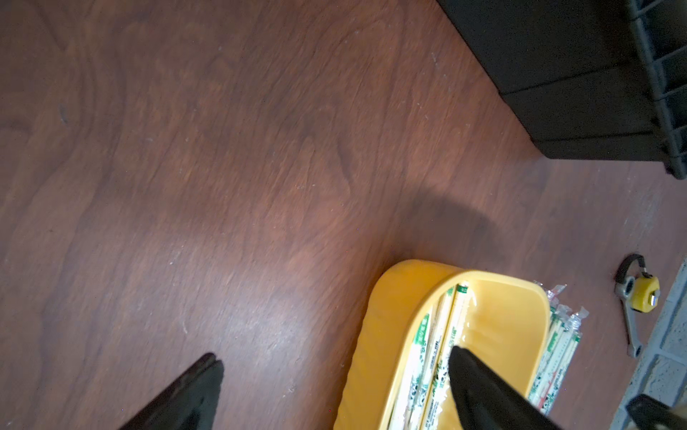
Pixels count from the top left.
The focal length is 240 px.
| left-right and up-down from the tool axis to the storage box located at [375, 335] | Right 2.7 centimeters / down 6.4 centimeters |
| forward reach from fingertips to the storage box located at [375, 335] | 6.0 centimeters |
